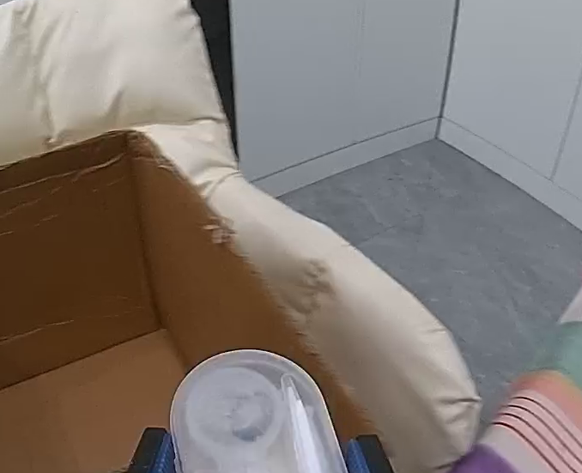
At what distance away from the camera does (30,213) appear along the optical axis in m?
0.37

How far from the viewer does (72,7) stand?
1.568 feet

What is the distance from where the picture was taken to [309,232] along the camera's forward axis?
446mm

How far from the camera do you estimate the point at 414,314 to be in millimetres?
378

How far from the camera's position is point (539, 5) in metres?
1.20

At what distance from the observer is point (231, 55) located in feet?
3.58

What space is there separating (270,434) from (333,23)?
1.23 meters

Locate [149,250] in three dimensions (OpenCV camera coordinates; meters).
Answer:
(-0.119, 0.010, 0.436)

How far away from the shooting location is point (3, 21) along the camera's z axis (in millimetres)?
452

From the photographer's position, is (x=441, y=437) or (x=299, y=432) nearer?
(x=299, y=432)

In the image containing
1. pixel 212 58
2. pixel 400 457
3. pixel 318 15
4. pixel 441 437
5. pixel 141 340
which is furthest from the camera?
pixel 318 15

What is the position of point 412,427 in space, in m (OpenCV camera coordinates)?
(0.092, 0.138, 0.366)

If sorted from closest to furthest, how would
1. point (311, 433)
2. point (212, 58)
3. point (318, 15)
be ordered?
point (311, 433), point (212, 58), point (318, 15)

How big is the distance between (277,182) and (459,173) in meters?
0.56

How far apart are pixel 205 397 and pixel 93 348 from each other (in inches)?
15.06

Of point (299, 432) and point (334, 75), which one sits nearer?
point (299, 432)

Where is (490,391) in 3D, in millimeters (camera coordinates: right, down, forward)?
(394, 289, 952)

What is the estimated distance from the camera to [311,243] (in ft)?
1.43

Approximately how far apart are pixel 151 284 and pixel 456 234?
100.5 centimetres

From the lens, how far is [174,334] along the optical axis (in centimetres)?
46.4

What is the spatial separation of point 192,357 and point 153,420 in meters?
0.07

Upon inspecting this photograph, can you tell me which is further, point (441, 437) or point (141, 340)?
point (141, 340)

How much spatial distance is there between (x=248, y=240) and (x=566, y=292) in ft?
3.26
